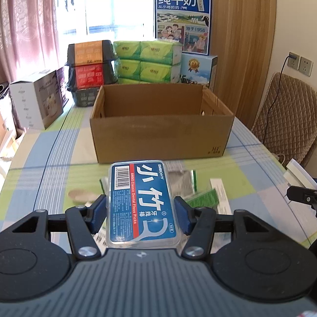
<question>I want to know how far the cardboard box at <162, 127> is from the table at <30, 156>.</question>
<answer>38.3 cm.</answer>
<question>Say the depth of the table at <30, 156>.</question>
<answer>43.2 cm.</answer>
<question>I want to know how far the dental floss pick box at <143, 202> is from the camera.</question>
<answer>13.4 cm.</answer>
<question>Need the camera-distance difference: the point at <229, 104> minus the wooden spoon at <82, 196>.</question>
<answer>63.8 cm.</answer>
